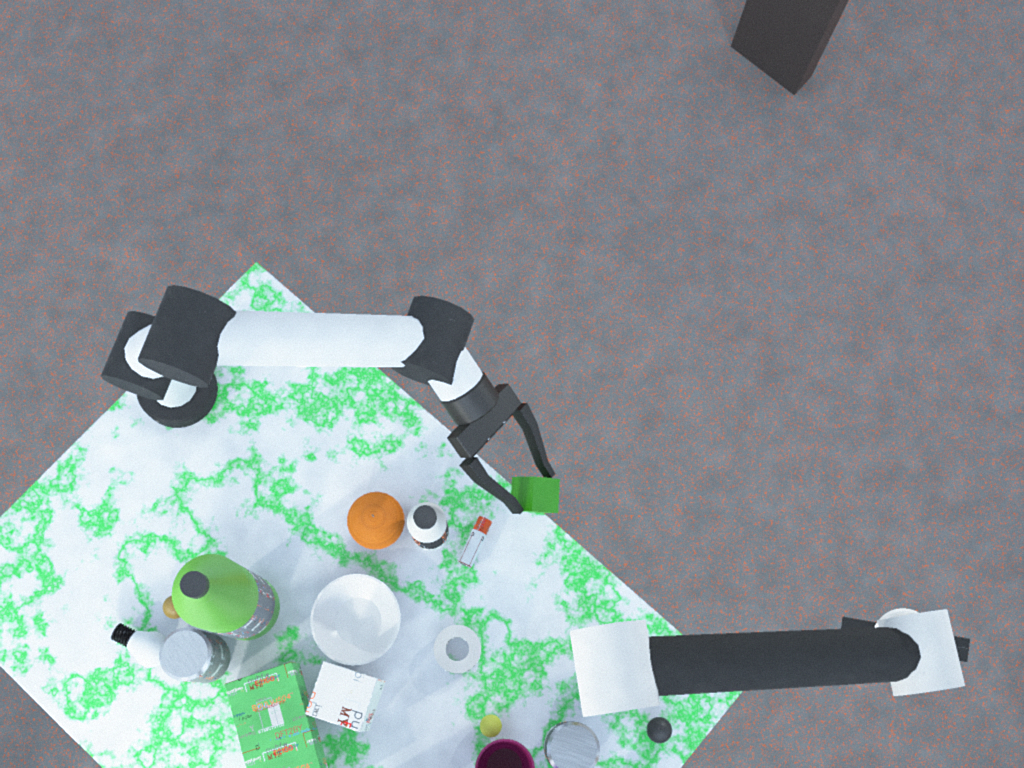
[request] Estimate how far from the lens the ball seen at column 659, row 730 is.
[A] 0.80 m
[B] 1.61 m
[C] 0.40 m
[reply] B
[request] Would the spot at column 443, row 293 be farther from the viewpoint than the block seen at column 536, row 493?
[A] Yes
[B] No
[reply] A
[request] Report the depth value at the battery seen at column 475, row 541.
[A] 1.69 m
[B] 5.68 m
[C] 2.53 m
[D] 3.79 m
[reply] A
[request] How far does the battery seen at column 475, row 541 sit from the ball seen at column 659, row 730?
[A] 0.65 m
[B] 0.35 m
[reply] B
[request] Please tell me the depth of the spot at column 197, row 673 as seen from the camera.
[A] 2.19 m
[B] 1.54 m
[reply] B
